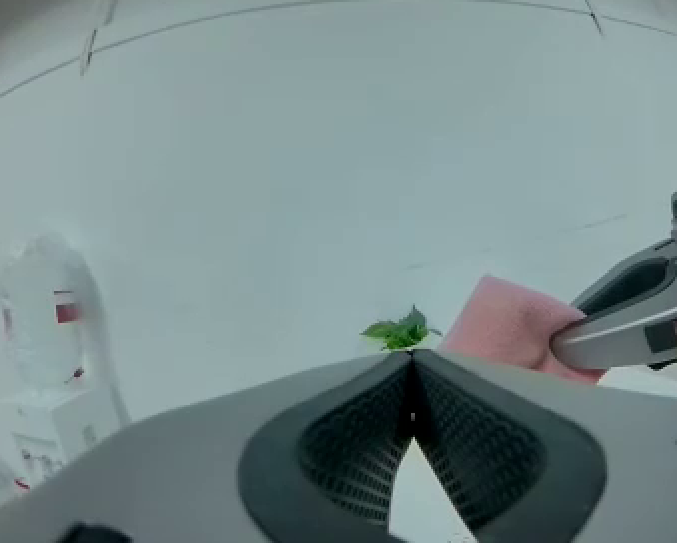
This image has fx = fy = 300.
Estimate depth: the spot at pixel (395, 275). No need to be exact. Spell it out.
ninety-six centimetres
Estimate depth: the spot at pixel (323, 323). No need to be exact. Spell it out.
ninety-seven centimetres
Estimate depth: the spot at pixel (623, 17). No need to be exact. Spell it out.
eighty-five centimetres
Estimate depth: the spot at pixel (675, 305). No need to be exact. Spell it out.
ten centimetres
